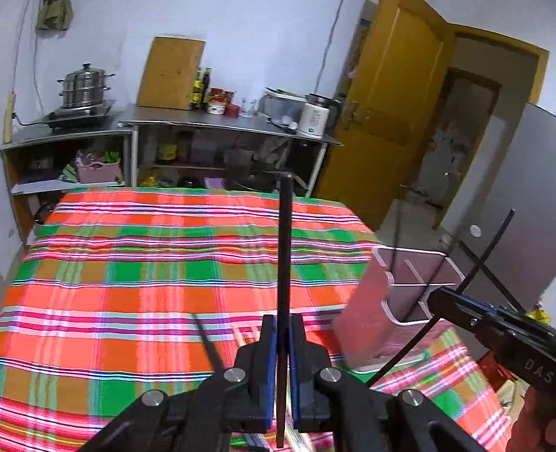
Next: the yellow door at pixel (397,103) or the spot at (75,260), which is closer to the camera?
The spot at (75,260).

Do you think the spot at (181,145) or the spot at (142,329) is closer to the camera?
The spot at (142,329).

camera to the spot at (191,132) distance pls
Don't use digits.
One thousand four hundred thirty-eight millimetres.

If you measured straight from the spot at (142,329) to the yellow door at pixel (397,103) with a ruler, what would you get? Don't use digits.
One thousand eight hundred sixty-six millimetres.

What depth would a depth sensor at the camera report for the spot at (364,275)? Don't use digits.
Three hundred twelve millimetres.

Which one's nearer, the spot at (373,356) or the spot at (469,89)?
The spot at (373,356).

Give me the direct distance from the spot at (364,275) to the spot at (469,89). Don't use digits.
Three thousand five hundred eighty millimetres.

Length of the straight line joining the spot at (191,132) and the spot at (181,145)? Don't use digits.
Ninety-five millimetres.

